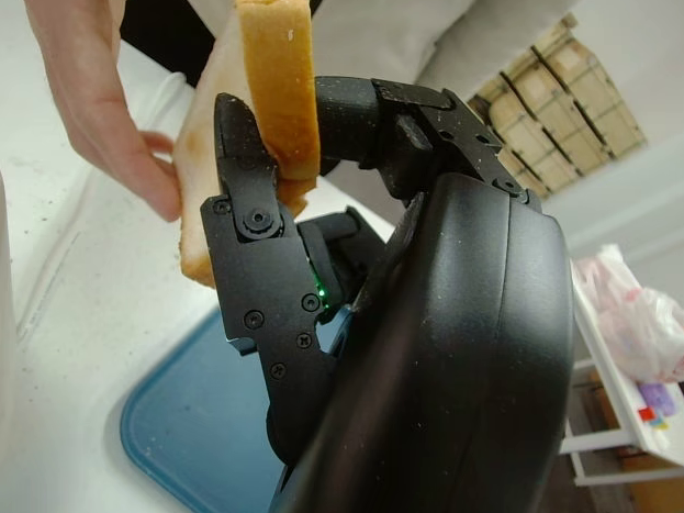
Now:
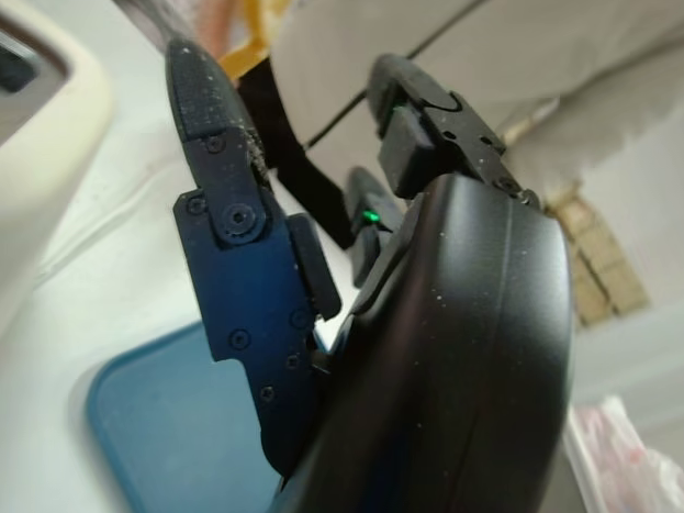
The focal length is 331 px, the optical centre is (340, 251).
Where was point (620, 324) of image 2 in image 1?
[616, 168]
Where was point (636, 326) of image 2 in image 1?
[631, 166]
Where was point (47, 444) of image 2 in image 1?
[103, 491]
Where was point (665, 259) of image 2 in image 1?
[663, 90]
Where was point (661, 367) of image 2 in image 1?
[655, 201]
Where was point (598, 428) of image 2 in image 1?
[596, 276]
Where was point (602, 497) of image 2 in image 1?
[601, 336]
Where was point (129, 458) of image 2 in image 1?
[181, 471]
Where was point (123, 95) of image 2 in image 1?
[22, 69]
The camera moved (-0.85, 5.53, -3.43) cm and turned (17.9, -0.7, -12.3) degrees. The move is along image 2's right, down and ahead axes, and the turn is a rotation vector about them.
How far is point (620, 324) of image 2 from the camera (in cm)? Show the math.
In image 1: (616, 168)
Lens distortion: small
With the camera's turn undone = (616, 168) rotated by (-17.9, 0.7, 12.3) degrees = (623, 333)
Parallax in y = 333 − 324 = 9 px, too small to triangulate
Depth by eye ≈ 297.9 cm
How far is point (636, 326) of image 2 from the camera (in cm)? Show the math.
In image 1: (631, 166)
Lens distortion: small
With the camera's turn undone = (631, 166) rotated by (-17.9, 0.7, 12.3) degrees = (638, 335)
Parallax in y = 335 − 326 = 9 px, too small to triangulate
Depth by eye ≈ 293.0 cm
